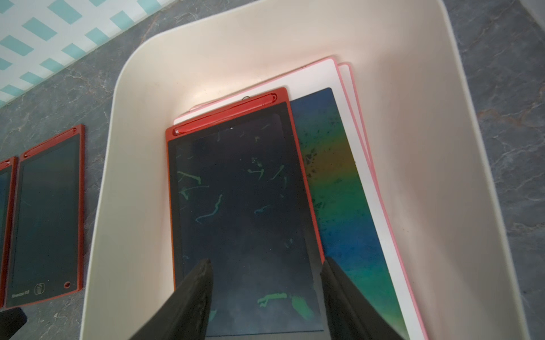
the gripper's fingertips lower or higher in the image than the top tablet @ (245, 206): lower
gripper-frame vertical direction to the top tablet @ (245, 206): down
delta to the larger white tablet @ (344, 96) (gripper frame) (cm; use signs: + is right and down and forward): (6.9, -6.2, 12.1)
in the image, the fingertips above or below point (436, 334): above
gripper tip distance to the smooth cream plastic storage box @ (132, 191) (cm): 15.3
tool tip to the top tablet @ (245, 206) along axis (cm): 7.9
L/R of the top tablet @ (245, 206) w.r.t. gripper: left
